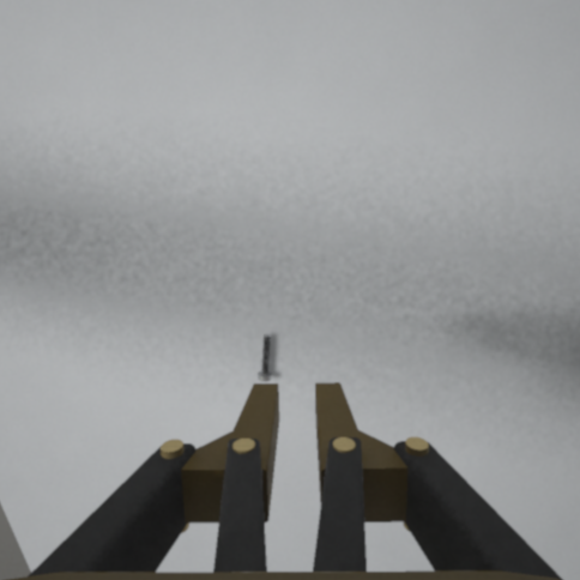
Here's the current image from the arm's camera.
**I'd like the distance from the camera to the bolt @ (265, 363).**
About 21.5cm

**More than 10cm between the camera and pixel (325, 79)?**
Yes

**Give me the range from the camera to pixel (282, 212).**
About 20.2cm

